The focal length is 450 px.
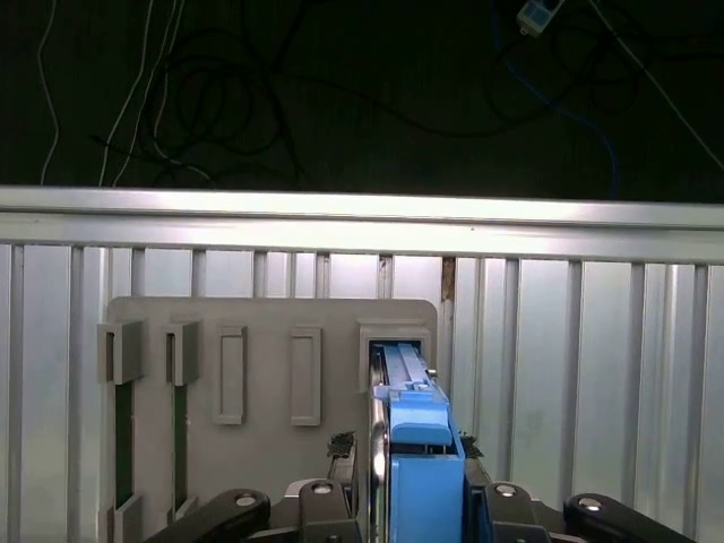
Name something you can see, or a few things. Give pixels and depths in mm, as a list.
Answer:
- grey fixture plate [270, 339]: 274 mm
- disk [414, 453]: 130 mm

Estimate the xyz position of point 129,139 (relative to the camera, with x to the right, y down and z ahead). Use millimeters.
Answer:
(-589, -348, 1126)

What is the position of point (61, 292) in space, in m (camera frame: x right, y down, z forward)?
(-0.194, 0.010, 0.286)

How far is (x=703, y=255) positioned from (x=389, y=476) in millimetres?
264

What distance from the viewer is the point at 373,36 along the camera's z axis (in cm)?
108.3

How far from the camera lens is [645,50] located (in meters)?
1.071

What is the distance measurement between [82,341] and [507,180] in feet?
3.307

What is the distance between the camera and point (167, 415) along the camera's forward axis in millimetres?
276

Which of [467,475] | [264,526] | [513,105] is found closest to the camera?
[264,526]

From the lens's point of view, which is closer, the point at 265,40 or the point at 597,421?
the point at 597,421

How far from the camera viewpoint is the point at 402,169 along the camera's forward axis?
3.597 feet

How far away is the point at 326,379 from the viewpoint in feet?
0.895

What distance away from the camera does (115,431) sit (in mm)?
267

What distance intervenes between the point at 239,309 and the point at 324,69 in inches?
38.29

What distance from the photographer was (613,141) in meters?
1.082

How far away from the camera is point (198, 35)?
1.108m

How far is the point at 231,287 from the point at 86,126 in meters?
1.124

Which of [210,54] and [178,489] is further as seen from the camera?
[210,54]
